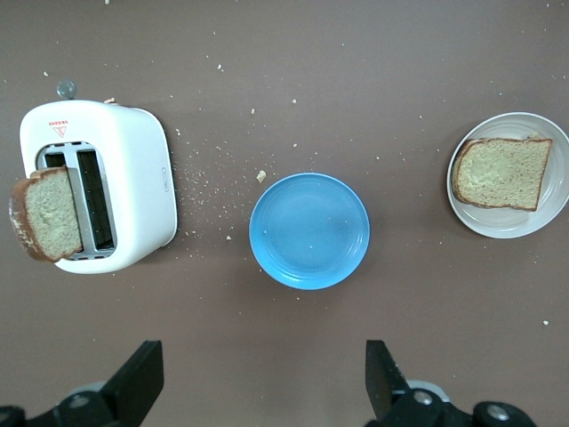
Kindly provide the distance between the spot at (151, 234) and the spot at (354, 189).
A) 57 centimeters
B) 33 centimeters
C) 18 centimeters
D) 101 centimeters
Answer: B
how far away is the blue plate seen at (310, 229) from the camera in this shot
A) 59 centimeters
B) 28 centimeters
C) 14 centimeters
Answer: A
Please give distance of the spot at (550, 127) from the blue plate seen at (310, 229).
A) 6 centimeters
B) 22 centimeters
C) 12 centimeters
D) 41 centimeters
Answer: D
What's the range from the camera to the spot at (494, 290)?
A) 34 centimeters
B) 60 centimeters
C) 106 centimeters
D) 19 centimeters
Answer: B
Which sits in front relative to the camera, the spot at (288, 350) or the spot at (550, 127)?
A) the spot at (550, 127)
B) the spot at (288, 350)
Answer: A
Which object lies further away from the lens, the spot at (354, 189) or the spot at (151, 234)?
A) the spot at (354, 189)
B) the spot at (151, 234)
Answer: A
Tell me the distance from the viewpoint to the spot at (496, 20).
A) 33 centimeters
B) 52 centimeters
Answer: B
